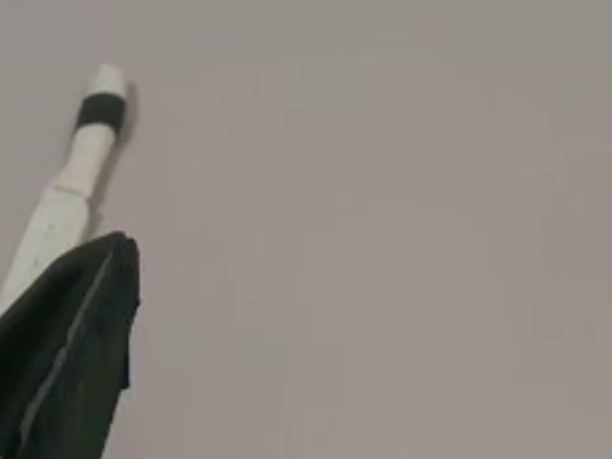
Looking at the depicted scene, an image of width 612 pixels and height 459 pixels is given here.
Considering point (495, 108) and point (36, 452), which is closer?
point (36, 452)

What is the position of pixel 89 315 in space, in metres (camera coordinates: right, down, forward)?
(-0.025, 0.010, 0.106)

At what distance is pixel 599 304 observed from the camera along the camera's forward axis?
1.173 ft

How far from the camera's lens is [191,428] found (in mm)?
344

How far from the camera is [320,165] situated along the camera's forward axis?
43.4 cm

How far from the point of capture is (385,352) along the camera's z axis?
0.357 m

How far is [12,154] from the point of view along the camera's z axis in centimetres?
45.8

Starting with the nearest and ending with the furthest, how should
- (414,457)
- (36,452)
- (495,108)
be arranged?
(36,452), (414,457), (495,108)

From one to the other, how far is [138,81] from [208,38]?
0.158 feet

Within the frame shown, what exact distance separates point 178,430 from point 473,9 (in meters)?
0.298

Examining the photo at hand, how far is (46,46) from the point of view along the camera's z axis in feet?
1.697

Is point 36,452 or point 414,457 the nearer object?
point 36,452

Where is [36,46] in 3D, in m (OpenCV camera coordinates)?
(-0.148, -0.101, 0.518)

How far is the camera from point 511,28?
0.491 meters

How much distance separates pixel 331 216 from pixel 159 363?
104 millimetres

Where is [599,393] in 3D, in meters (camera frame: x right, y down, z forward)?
(0.115, 0.064, 0.331)

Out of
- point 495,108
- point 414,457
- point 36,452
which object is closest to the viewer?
point 36,452

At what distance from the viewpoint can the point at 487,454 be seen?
32.1cm

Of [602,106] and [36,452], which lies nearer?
[36,452]

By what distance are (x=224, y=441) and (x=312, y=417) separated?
0.114 feet

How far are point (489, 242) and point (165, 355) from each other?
0.148 metres

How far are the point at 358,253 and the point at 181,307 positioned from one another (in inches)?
3.16

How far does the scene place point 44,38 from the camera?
0.523 meters
